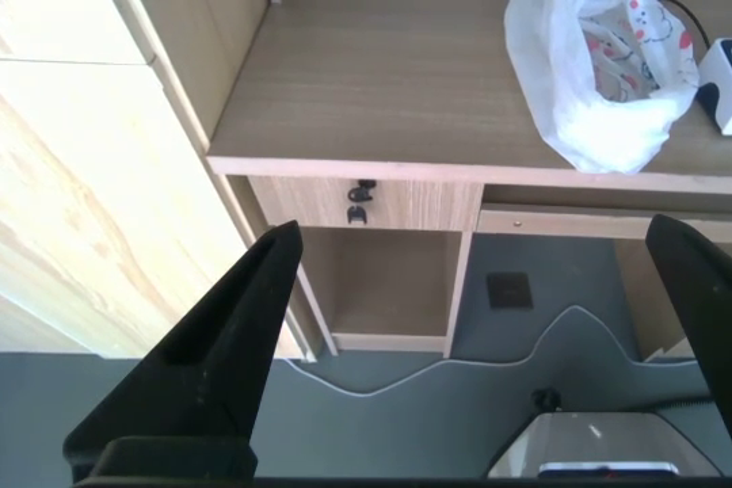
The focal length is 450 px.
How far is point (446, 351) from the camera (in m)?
0.988
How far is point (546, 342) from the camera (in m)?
1.058
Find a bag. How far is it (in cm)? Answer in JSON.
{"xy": [610, 121], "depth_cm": 40.8}
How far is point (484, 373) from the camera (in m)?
1.013
